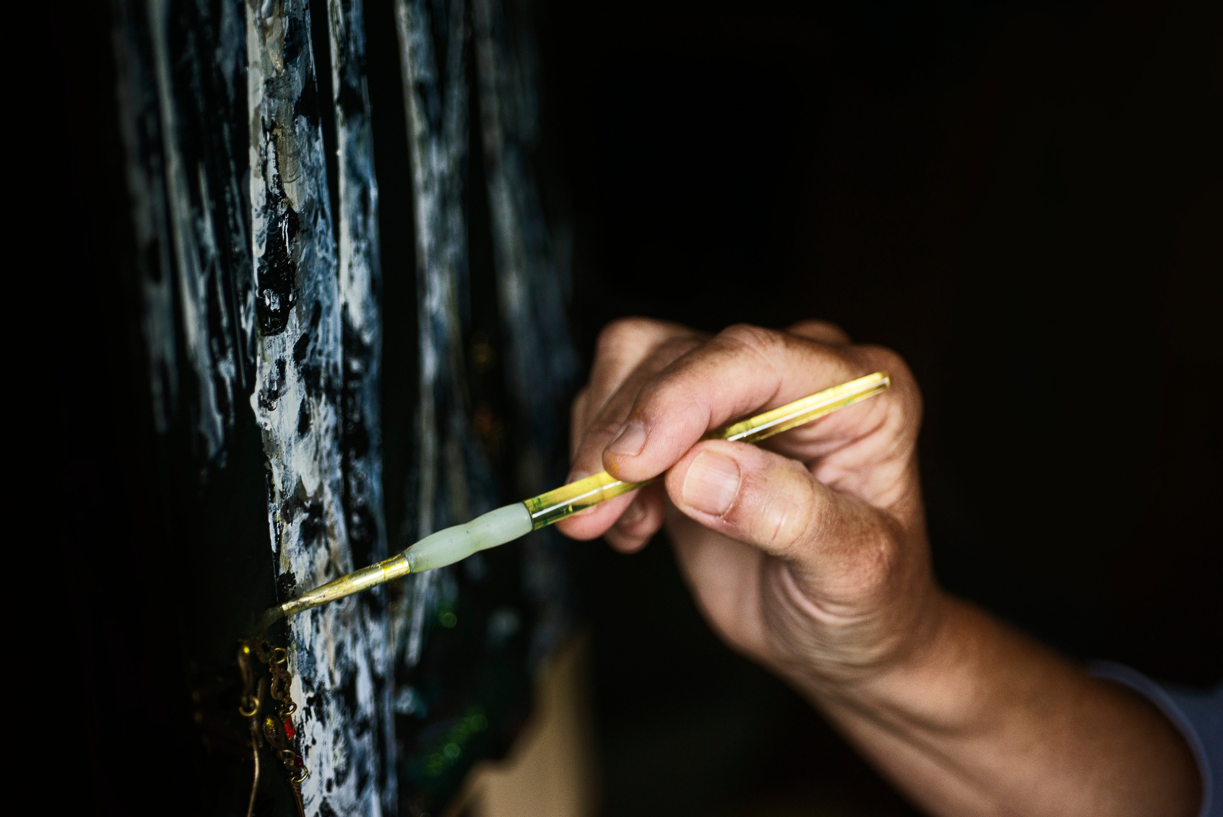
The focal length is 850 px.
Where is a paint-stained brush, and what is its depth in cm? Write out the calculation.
Position in the image: (558, 503)
Opposite edges: (259, 621), (890, 381)
Size in the image = sqrt((890 - 259)^2 + (621 - 381)^2) = 675 px
Actual size: about 18.3 cm
Depth = focal length * actual size / size in the image = 850 * 18.3 / 675 = 23.0 cm
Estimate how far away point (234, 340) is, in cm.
20.6
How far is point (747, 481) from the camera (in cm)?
24.3
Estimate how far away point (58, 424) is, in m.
0.18
